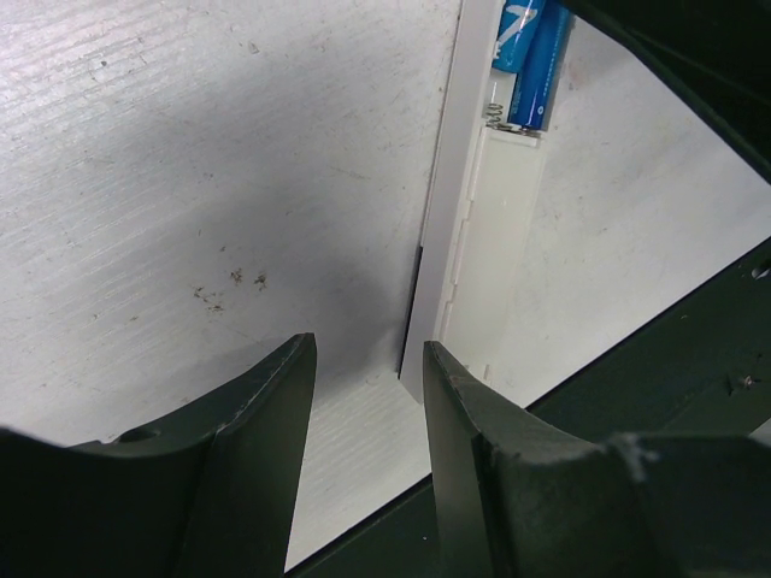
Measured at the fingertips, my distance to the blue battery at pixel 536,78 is 3.8 in.
